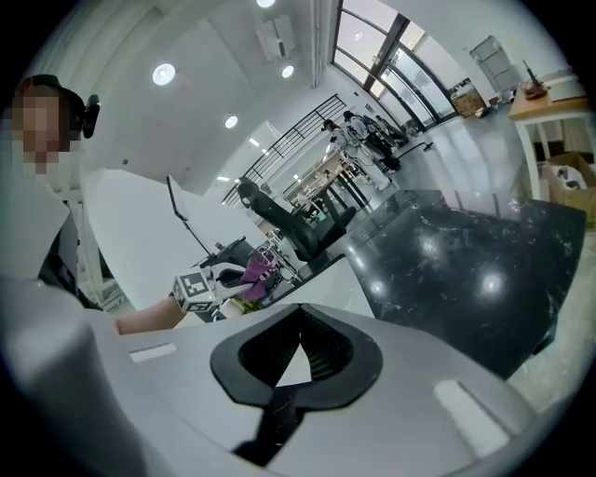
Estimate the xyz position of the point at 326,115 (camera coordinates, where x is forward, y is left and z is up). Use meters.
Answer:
(4.815, -1.114, 4.952)

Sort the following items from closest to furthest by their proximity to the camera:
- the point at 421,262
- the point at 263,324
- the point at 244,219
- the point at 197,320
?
the point at 263,324 < the point at 421,262 < the point at 197,320 < the point at 244,219

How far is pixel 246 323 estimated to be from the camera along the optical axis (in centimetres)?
6.7

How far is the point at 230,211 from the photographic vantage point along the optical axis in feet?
12.51

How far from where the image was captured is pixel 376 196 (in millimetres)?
2351

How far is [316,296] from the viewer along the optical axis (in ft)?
1.14

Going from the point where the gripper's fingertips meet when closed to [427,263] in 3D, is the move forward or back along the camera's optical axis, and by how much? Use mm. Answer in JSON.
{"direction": "forward", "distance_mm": 60}

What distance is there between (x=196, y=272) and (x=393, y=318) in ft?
1.24

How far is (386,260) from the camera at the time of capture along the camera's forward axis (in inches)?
9.85

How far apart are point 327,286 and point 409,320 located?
230 millimetres

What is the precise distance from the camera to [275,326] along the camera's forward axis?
2.75 inches

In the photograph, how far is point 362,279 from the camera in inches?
10.28

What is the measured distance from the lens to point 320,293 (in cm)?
34.1

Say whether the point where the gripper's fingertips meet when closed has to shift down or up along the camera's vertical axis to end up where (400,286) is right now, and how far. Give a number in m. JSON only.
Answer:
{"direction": "down", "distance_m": 0.026}

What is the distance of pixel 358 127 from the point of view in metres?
2.03

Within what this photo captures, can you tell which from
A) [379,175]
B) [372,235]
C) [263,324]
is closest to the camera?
[263,324]

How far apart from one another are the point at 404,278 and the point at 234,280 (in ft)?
1.31

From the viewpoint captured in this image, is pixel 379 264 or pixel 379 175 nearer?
pixel 379 264

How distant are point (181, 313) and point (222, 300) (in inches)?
4.90

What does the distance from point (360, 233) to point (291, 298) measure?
304 millimetres

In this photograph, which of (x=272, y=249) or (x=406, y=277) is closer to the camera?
(x=406, y=277)

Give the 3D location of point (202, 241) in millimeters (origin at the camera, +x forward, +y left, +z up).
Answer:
(1149, 899, -70)

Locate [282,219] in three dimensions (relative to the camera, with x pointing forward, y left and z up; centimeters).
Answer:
(96.3, 11.8, 10.2)

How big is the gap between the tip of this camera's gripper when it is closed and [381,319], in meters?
0.15

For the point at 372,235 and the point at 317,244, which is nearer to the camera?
the point at 372,235

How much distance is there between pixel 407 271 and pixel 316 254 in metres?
0.84

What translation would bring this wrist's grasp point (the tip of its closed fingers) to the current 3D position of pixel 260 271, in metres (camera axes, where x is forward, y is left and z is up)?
(0.270, 0.103, -0.051)
